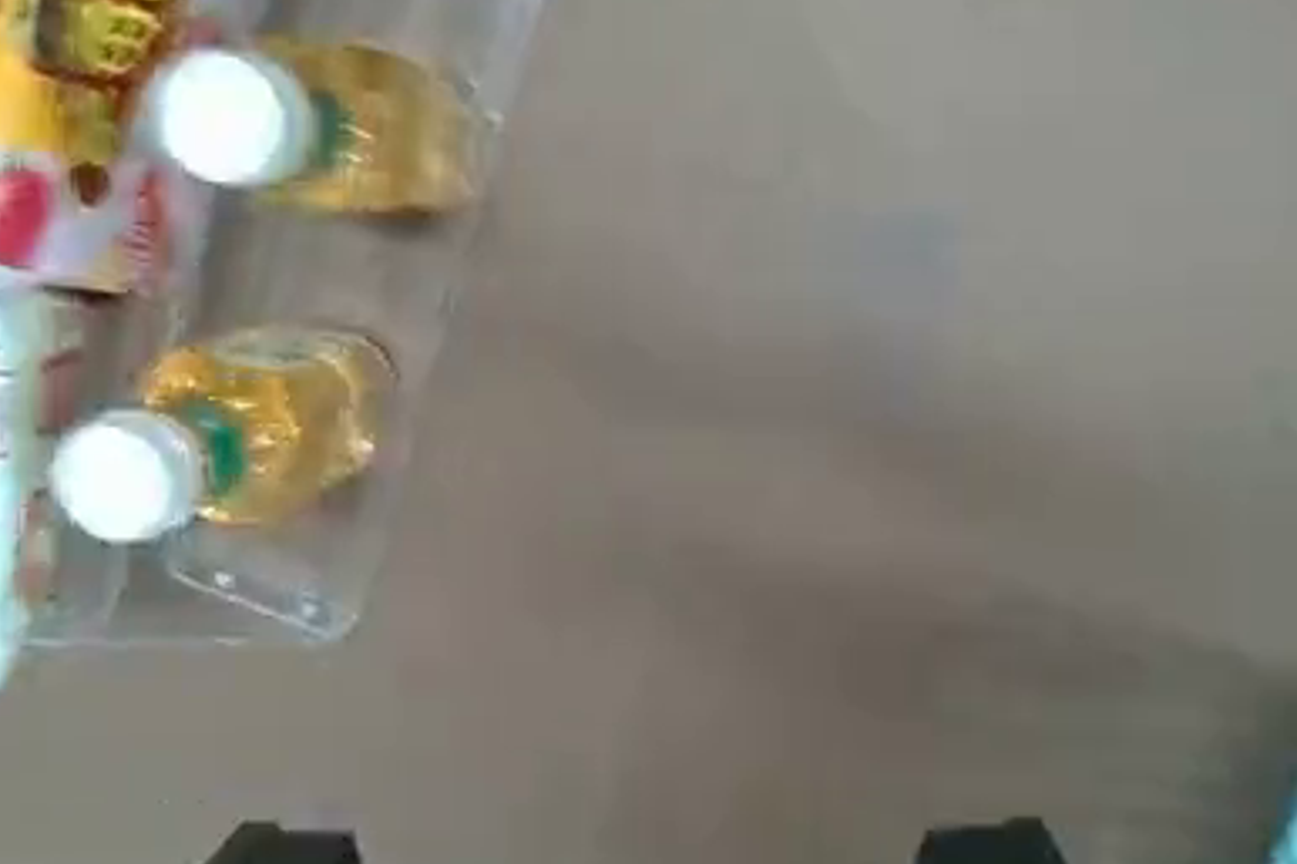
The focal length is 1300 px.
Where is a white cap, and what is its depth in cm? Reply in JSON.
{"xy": [126, 475], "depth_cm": 40.5}
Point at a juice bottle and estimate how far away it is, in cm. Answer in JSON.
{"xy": [253, 425], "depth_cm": 45.5}
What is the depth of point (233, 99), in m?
0.379
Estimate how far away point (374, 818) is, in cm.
59.7
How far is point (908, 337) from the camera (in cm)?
53.0
